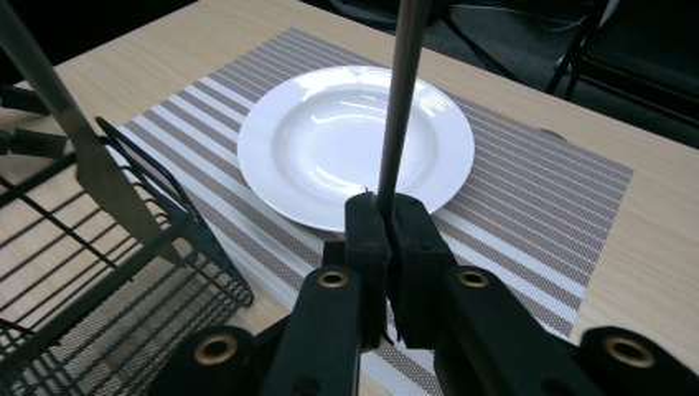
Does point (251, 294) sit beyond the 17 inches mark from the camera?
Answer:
no
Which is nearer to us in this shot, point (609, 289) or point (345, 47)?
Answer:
point (609, 289)
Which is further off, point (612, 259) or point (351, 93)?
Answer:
point (351, 93)
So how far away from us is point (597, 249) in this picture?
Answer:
approx. 11.4 inches
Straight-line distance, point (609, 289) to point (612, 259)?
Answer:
approx. 1.1 inches
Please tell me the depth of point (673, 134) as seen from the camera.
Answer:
approx. 48.8 inches
